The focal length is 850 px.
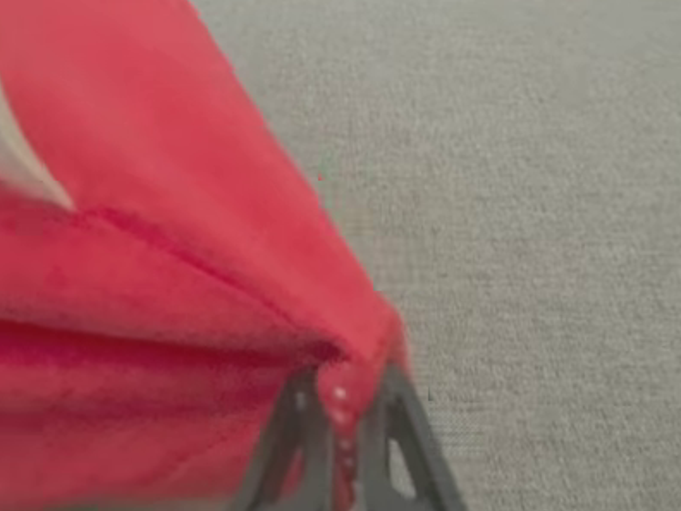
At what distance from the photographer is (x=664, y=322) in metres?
0.219

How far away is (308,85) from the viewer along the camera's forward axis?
12.42 inches

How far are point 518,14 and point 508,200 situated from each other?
0.171m

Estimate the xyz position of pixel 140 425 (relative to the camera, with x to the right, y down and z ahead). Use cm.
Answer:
(-3.2, 2.8, 13.5)

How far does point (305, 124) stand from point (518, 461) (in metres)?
0.149

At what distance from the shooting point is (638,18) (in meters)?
0.409

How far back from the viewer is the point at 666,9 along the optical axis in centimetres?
42.8

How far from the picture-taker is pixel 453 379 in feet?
0.657

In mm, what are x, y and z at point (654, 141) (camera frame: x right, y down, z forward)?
(111, -39, 297)

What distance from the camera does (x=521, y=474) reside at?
0.592ft

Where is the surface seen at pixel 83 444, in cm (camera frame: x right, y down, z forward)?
(-4.3, 3.2, 13.9)

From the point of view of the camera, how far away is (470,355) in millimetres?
207

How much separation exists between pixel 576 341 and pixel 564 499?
0.049 m

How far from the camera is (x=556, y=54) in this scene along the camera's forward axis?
1.177ft

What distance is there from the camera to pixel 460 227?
246 millimetres
